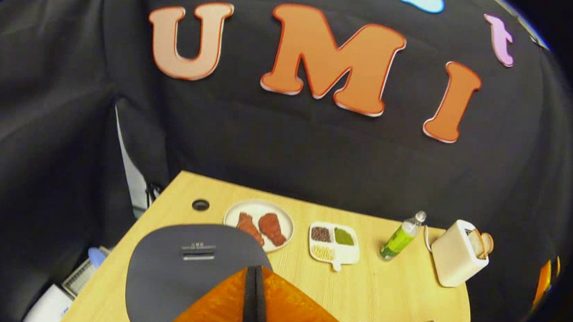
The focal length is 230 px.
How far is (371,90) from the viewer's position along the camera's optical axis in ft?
1.803

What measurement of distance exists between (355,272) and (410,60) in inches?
26.28

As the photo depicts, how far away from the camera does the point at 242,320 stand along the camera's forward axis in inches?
2.86

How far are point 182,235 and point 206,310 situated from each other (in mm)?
266

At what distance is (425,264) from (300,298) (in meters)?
0.745

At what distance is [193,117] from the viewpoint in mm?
701

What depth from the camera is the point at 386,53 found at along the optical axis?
48.2cm

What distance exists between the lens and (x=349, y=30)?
468mm

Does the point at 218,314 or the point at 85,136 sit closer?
the point at 218,314

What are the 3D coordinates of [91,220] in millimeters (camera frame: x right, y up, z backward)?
(-885, -299, -692)

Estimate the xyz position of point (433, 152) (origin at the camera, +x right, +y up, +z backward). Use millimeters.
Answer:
(470, 38, -593)

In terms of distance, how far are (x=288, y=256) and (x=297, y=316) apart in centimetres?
49.6

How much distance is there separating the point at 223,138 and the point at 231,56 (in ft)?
1.015

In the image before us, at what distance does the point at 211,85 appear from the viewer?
62.3cm

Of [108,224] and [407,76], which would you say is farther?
[108,224]

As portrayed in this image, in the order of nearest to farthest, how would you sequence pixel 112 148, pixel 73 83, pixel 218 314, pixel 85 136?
pixel 218 314
pixel 73 83
pixel 85 136
pixel 112 148

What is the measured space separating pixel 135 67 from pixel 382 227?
3.723 ft

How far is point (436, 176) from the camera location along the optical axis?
2.048 ft

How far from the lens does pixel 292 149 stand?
0.699m

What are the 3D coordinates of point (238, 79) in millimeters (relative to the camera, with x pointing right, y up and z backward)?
(-131, 273, -601)

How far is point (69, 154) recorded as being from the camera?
0.504 meters

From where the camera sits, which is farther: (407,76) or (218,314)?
(407,76)

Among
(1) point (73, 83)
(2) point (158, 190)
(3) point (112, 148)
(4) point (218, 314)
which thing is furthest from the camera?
(2) point (158, 190)
